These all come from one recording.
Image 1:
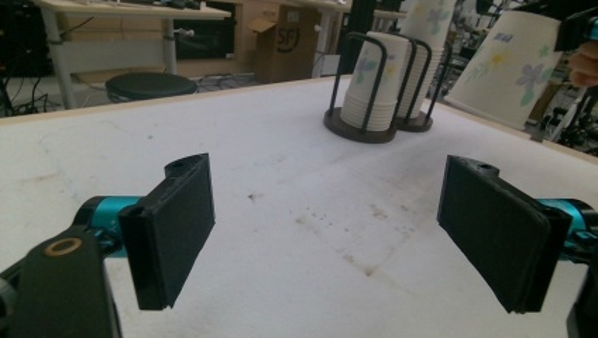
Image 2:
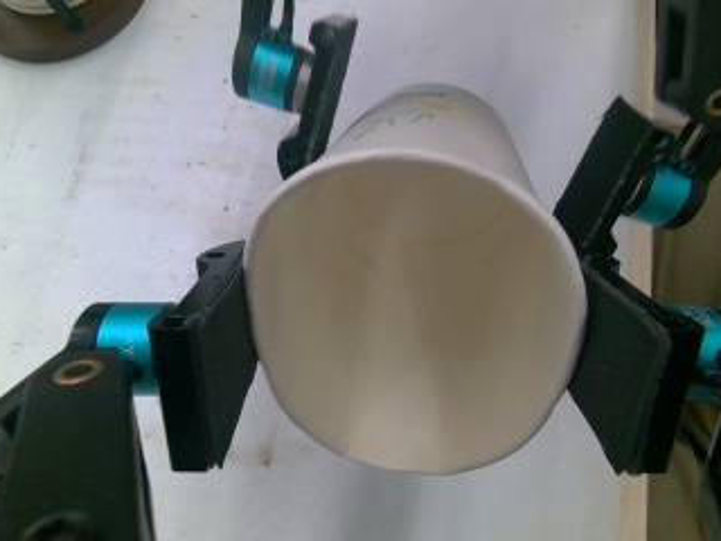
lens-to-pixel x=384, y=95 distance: 0.238 metres.
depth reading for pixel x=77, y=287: 0.225 metres.
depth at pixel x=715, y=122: 0.099 metres.
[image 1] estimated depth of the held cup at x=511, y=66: 0.242 metres.
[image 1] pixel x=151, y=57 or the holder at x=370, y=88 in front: The holder at x=370, y=88.
